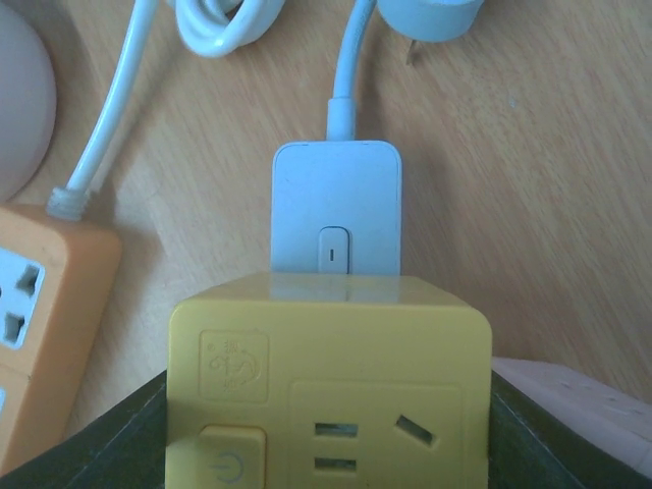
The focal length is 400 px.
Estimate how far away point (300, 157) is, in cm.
13.5
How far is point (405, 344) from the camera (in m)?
0.070
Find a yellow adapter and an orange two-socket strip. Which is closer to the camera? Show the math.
Yellow adapter: pixel (311, 381), depth ~ 7.1 cm
Orange two-socket strip: pixel (57, 264), depth ~ 14.5 cm
Comparison: 7.1 < 14.5
Closer: yellow adapter
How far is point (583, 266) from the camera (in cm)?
14.7
